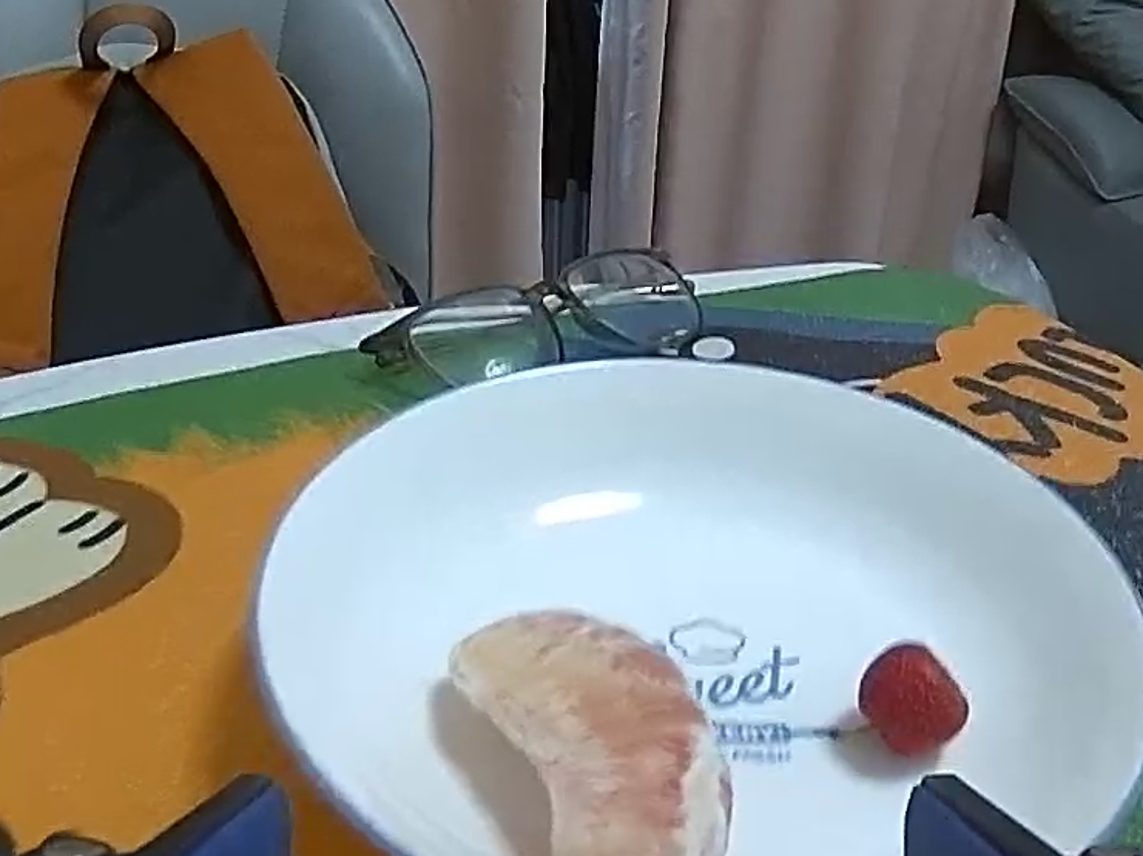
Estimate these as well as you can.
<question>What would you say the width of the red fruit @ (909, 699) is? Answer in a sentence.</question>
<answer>I'd estimate 2.1 cm.</answer>
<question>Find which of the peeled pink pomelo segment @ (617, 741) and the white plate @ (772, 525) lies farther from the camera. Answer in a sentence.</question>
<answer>It would be the white plate.</answer>
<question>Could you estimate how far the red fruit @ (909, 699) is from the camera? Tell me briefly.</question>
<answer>Maybe 24.3 cm.</answer>
